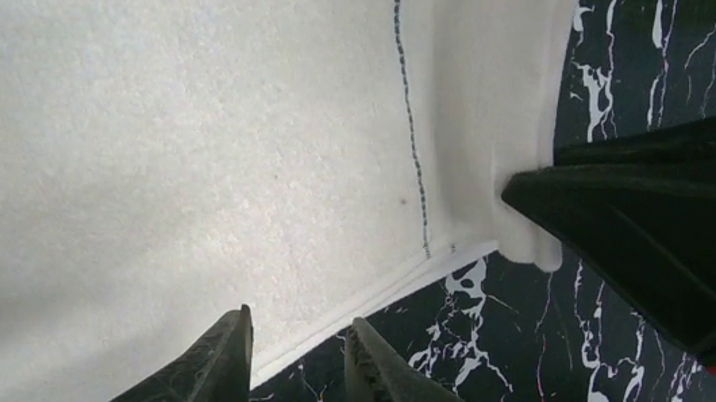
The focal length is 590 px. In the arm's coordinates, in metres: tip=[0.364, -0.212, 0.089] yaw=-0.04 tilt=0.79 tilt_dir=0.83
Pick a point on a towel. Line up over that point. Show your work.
Towel: pixel (108, 132)
Going straight down, the gripper lands at: (202, 266)
Error right in the image ≈ -0.027 m
Error up in the image ≈ 0.046 m
Image right, in the arm's axes = (cos(yaw), sin(yaw)) = (cos(-0.04), sin(-0.04)) = (0.999, -0.040)
Image up, in the arm's axes = (-sin(yaw), cos(yaw)) = (0.040, 0.999)
Move = error right * image right + error up * image up = -0.027 * (0.999, -0.040) + 0.046 * (0.040, 0.999) = (-0.025, 0.047) m
Goal = tip + move = (0.364, -0.212) + (-0.025, 0.047) = (0.339, -0.165) m
Length of the move = sqrt((-0.025)^2 + 0.047^2) = 0.053 m
Lined up before moving (within 0.02 m)? 0.053 >= 0.02, so no
